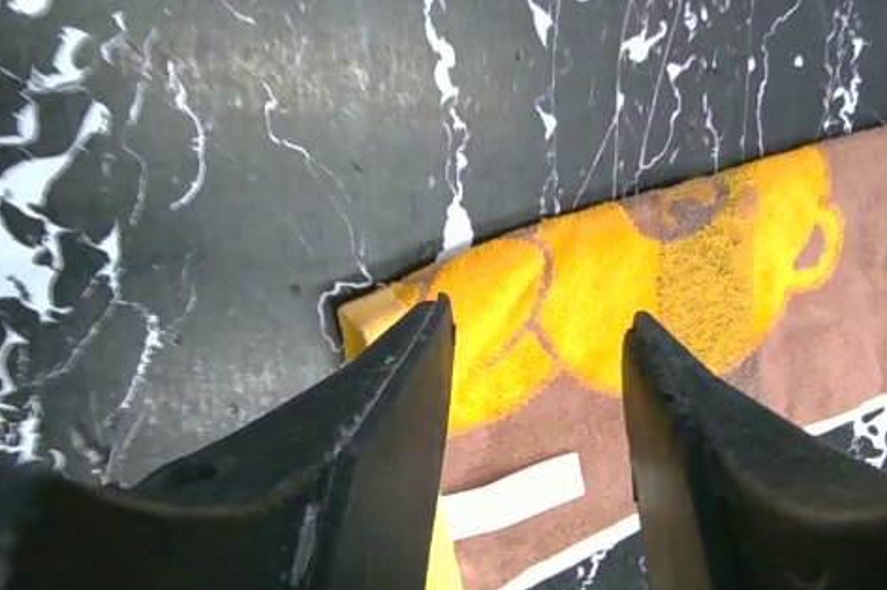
(1) Give the distance from the end effector fingertips to the cloth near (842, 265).
(1) 51.0 cm (2) 24.6 cm (3) 11.9 cm (4) 105.8 cm
Solution: 2
